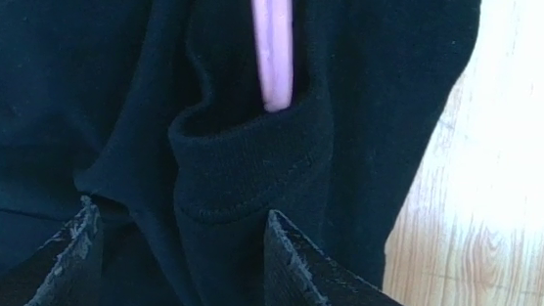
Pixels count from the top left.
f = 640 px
Is the distance from the camera to the spot at pixel 194,208 smaller than the distance from the camera to the spot at pixel 540,69? (yes/no)
Yes
Estimate, in the real 3D scene, the distance from the spot at pixel 240,154 to the spot at pixel 542,275. Give it in mm. Use a full sentence.
The real-world distance between the spot at pixel 240,154 and the spot at pixel 542,275 is approximately 139 millimeters.
farther from camera: the spot at pixel 284,137 than the spot at pixel 485,129? (yes/no)
No
In three-dimensional space, how far apart are the spot at pixel 540,69 and the spot at pixel 149,144 in mm? Reply in plain English.
Straight-line distance, the spot at pixel 540,69 to the spot at pixel 149,144: 141 millimeters.
Tell me how far it is between the spot at pixel 485,129 and the spot at pixel 284,137. Give it in mm. Use a full sentence.
The spot at pixel 485,129 and the spot at pixel 284,137 are 108 millimeters apart.
Could you check if the spot at pixel 542,275 is closer to the camera than 370 millimeters? (yes/no)
Yes
Camera distance of the spot at pixel 149,144 in mm? Use a full sentence.
The scene depth at the spot at pixel 149,144 is 162 millimeters.
Tell me the distance from the viewpoint to the spot at pixel 240,154. Give it in mm. Use a full sentence.
Looking through the camera, the spot at pixel 240,154 is about 148 millimeters away.
